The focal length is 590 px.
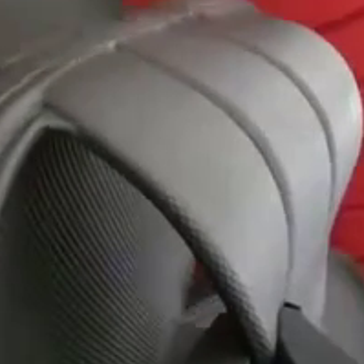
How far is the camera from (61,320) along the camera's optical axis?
15.0 centimetres

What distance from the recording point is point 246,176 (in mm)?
104

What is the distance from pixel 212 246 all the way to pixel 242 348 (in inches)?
0.66

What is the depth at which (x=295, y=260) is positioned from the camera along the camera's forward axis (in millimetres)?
112

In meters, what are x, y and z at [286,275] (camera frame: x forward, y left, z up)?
(0.107, -0.019, -0.017)

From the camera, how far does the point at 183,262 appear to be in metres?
0.164

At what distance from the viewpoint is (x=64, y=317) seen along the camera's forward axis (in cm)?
15.0

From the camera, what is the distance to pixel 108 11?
0.323 m

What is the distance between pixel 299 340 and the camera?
0.285ft

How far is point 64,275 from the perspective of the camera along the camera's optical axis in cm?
14.9

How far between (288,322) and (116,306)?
0.072m

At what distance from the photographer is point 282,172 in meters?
0.111

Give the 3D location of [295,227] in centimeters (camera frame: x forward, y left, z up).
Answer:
(11.2, -2.2, -0.9)

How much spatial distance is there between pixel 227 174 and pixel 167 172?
0.012 metres

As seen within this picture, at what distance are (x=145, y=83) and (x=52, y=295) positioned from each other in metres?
0.066

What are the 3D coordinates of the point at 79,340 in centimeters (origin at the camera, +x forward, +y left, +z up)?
(15.2, 2.7, -4.2)

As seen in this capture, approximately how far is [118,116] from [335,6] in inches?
8.06
